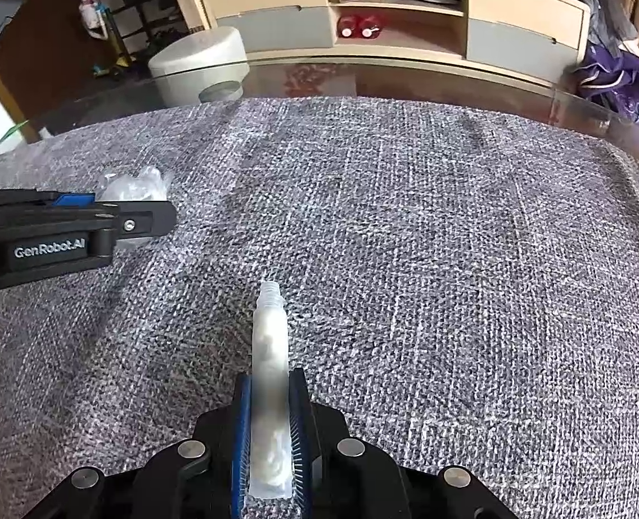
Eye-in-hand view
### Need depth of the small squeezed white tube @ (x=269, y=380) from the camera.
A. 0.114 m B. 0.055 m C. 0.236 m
A.

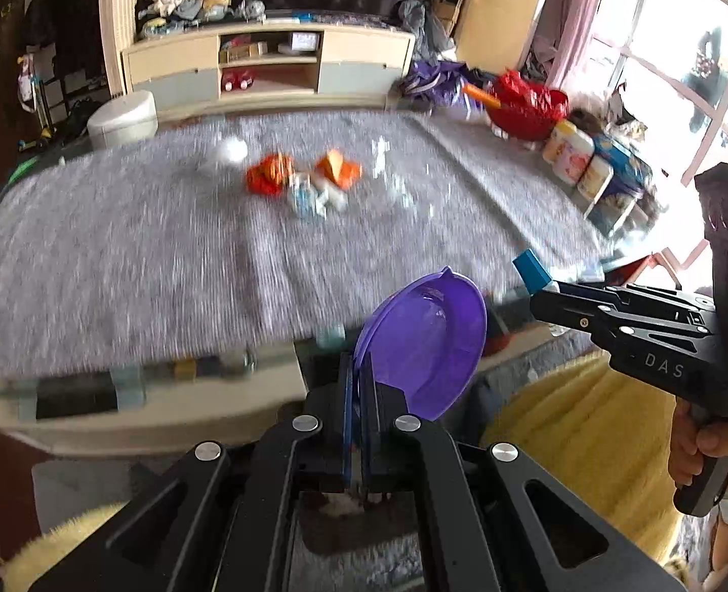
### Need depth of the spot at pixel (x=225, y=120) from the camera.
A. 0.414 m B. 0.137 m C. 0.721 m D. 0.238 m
A.

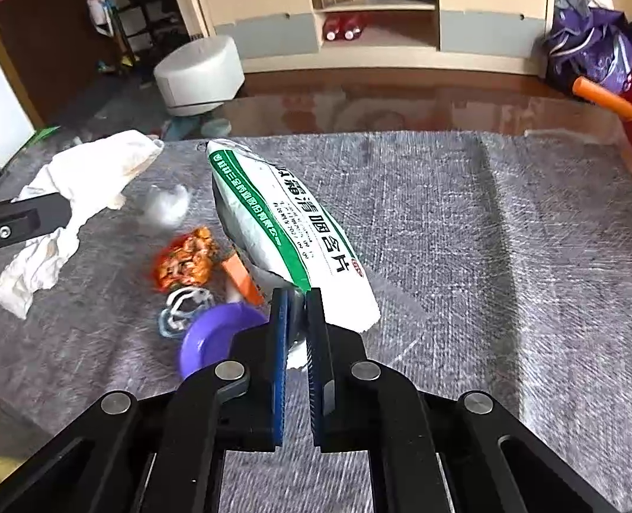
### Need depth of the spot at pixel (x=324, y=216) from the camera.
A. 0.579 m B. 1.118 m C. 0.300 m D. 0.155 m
D.

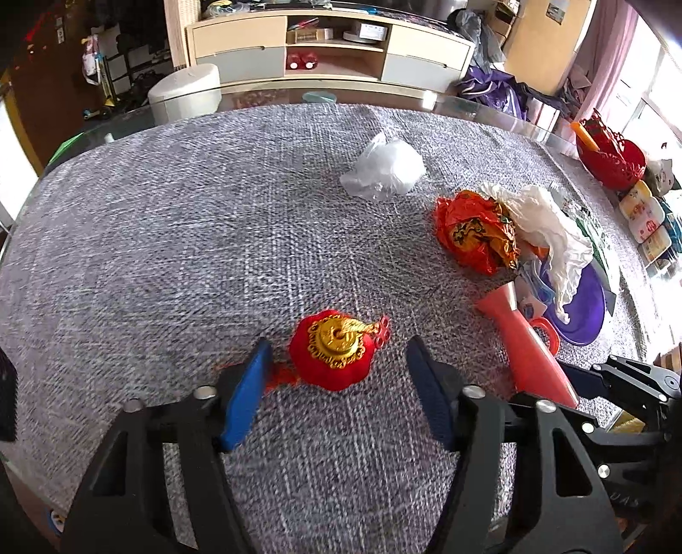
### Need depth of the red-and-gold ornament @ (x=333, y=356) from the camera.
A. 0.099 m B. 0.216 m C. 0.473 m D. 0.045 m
A.

